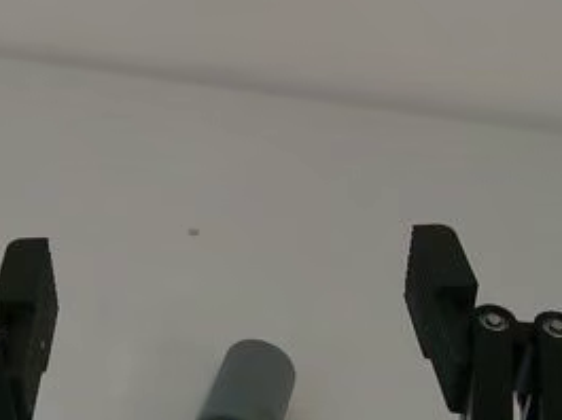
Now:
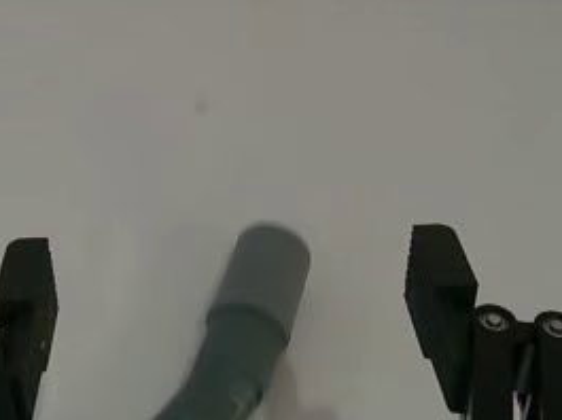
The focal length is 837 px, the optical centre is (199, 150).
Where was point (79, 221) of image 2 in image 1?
[72, 334]
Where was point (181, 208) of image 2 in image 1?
[171, 324]
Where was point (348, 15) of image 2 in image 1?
[336, 146]
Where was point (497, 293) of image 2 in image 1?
hidden
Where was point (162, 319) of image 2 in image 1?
out of view
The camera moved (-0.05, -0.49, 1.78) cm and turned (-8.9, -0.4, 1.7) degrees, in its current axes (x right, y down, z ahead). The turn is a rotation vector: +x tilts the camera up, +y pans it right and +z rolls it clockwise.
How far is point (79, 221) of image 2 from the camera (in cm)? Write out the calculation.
Same point in image 1: (72, 334)
Lens distortion: small
With the camera's turn undone = (72, 334) rotated by (8.9, 0.4, -1.7) degrees = (84, 205)
Parallax in y = 205 - 221 = -16 px
Pixels from centre = 205 - 150 = 55 px
Depth = (focal length · move down - pixels from centre · move ahead) / parallax = (837 · (-0.49) - 55 · 1.78) / (-16) = (-410.13 - 97.9) / (-16) = -508.03 / (-16) = 31.8 cm
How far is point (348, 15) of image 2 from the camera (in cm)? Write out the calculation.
Same point in image 1: (336, 146)
Lens distortion: small
With the camera's turn undone = (336, 146) rotated by (8.9, 0.4, -1.7) degrees = (342, 11)
Parallax in x = 342 - 348 = -6 px, too small to triangulate
Estimated depth ≈ 42.4 cm
